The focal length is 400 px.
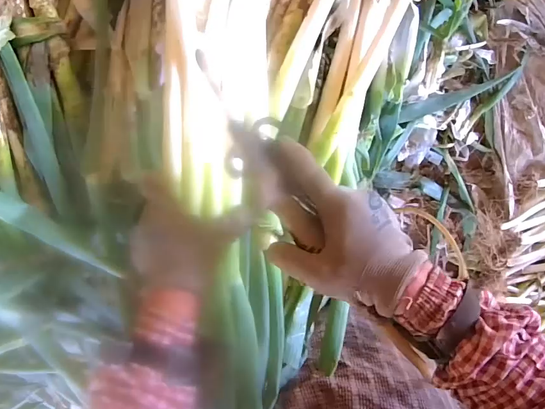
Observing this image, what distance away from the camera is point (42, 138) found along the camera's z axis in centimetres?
43.5

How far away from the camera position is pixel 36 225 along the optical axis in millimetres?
399

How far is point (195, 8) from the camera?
0.384 meters

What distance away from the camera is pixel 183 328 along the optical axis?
0.318m

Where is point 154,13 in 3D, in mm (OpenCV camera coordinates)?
(-150, -250, 455)

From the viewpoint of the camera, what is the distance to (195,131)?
0.393m

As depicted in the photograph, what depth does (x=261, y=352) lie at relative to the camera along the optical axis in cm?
43.7

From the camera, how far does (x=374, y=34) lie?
486mm

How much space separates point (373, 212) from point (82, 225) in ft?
1.207

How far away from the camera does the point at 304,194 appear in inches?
12.28

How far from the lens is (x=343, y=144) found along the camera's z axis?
0.479 m

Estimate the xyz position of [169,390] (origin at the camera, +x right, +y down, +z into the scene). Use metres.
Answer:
(-0.081, 0.151, 0.287)

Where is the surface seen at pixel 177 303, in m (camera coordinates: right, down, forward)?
(-0.081, 0.085, 0.327)
